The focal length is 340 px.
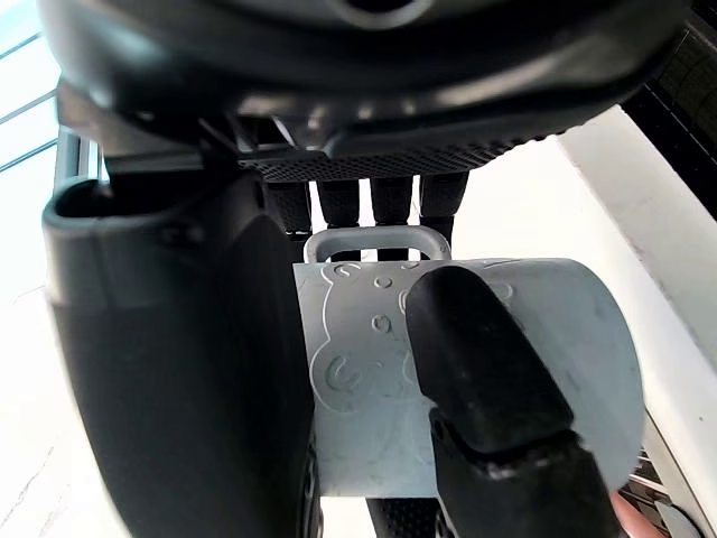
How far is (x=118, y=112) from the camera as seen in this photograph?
1.78 inches

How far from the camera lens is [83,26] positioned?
0.125ft

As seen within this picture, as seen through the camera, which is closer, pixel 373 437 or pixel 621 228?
pixel 373 437

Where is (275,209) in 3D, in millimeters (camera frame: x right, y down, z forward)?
(-16, -11, 59)

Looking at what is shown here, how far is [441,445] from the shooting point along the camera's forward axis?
6.6 cm

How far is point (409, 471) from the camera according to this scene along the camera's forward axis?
2.83 inches

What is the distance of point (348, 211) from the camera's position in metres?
0.138

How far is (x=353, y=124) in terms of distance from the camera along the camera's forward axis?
53mm

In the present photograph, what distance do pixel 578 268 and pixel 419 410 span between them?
1.95 inches

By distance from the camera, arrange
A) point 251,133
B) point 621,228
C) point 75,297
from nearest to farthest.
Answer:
point 75,297, point 251,133, point 621,228

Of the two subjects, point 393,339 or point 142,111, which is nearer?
point 142,111

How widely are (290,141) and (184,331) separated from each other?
0.137 feet

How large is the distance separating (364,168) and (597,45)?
0.163 ft

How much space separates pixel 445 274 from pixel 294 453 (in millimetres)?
43

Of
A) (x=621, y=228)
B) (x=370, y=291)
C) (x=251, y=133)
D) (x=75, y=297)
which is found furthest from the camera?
(x=621, y=228)

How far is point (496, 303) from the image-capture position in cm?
6.2

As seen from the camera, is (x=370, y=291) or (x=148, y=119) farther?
(x=370, y=291)

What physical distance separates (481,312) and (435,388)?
16 millimetres

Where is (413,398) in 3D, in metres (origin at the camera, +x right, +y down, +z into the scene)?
(0.011, 0.028, 0.075)

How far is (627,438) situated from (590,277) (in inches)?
1.37

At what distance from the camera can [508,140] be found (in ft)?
0.198

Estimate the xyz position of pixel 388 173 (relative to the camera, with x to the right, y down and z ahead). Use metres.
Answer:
(0.006, -0.026, 0.087)

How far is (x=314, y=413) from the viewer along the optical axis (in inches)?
3.00
